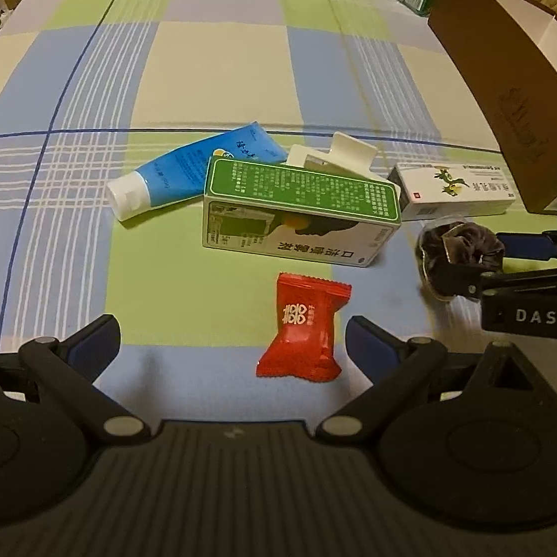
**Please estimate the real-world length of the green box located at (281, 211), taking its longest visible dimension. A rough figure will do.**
About 0.11 m

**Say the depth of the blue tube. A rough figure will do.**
About 0.25 m

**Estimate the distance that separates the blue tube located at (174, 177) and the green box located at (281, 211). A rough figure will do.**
About 0.08 m

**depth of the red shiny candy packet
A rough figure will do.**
About 0.21 m

